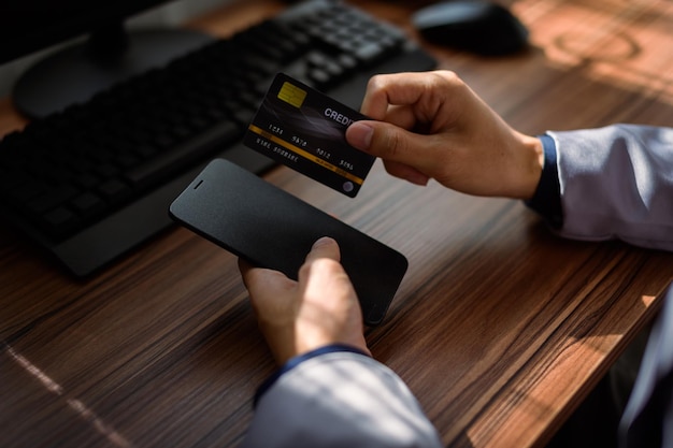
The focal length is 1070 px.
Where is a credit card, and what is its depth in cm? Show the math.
Position in the image: (309, 134)
Edge pixels: (263, 99), (363, 179)
Size in the image = √((363 − 263)² + (179 − 99)²) = 128 px
True size ≈ 9.3 cm
Distance from the camera = focal length × true size / size in the image = 1070 × 9.3 / 128 = 77.7 cm
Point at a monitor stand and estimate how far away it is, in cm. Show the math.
Position in the image: (98, 67)
Edge pixels: (14, 97), (201, 32)
Size in the image = √((201 − 14)² + (97 − 32)²) = 198 px
True size ≈ 18.4 cm
Distance from the camera = focal length × true size / size in the image = 1070 × 18.4 / 198 = 99.4 cm
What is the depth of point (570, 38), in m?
1.089
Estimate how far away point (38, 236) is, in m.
0.783
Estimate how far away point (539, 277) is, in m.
0.791
